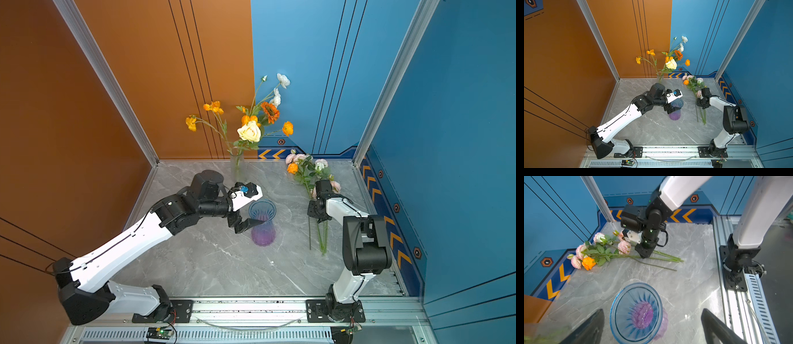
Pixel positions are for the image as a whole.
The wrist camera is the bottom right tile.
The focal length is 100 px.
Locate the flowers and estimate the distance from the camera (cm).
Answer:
[601, 249], 47.7 cm

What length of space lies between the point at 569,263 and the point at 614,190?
18.89 inches

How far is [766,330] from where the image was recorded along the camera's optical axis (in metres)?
0.331

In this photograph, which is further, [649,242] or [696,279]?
[696,279]

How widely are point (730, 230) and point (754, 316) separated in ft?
1.264

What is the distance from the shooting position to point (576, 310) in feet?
1.359

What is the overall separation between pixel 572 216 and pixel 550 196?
0.365 ft

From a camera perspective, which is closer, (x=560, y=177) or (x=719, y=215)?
(x=560, y=177)

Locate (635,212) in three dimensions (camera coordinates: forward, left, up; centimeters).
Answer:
(28.9, 7.0, 13.1)

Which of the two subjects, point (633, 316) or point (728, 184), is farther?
point (728, 184)

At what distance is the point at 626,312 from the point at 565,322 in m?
0.382

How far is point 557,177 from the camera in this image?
1.406ft

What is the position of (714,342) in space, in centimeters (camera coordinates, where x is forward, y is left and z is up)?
(8.4, -4.5, -6.1)

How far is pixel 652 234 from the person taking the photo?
32.4cm

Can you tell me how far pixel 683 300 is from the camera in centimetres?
39.5

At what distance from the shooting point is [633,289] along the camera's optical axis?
0.705 ft

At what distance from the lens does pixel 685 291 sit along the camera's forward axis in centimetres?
41.1

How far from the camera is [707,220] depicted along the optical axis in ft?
2.106
